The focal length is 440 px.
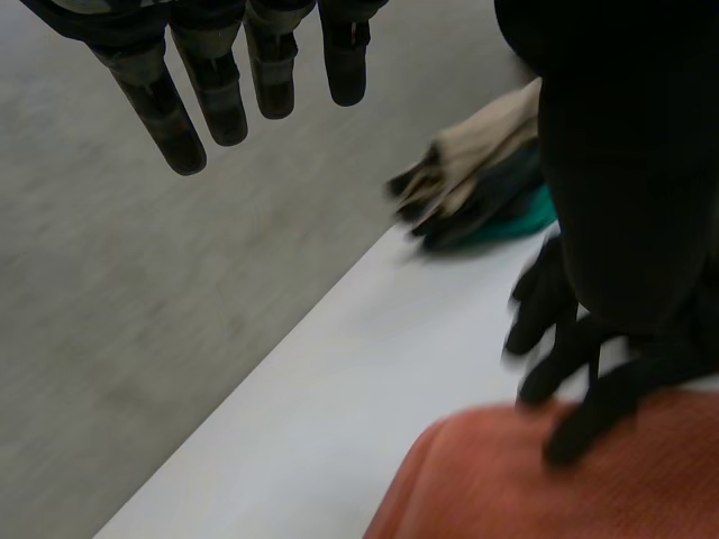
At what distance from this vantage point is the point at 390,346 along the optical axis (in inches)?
20.08

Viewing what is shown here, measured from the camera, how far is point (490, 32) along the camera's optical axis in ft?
4.692

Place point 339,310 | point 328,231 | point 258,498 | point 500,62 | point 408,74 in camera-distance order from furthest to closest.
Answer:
point 500,62 → point 408,74 → point 328,231 → point 339,310 → point 258,498

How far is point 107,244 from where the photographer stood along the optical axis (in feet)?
1.936

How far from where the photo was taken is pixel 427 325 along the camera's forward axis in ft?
1.656

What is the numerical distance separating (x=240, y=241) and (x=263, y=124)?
22.6cm

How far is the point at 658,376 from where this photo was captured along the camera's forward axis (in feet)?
0.642

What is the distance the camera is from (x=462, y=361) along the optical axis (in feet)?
1.348

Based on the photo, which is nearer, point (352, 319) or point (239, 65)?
point (352, 319)

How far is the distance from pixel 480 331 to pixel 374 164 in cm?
61.6

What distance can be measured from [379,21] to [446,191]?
0.703m

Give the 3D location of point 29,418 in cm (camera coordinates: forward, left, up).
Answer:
(50.8, 38.5, -16.9)

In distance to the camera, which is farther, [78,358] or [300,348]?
[300,348]

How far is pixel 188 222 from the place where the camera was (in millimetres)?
669

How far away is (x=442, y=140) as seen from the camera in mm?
539

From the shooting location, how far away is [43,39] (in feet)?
1.889

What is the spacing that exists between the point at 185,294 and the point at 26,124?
0.956ft

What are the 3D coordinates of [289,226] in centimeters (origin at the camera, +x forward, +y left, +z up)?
(79.4, 12.8, 8.5)

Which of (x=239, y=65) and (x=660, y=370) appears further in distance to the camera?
(x=239, y=65)

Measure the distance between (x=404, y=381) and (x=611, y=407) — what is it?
24.8cm

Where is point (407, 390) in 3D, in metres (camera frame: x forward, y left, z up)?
(0.419, -0.044, -0.111)

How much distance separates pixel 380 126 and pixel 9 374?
80.8cm

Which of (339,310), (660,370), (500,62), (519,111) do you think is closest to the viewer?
(660,370)
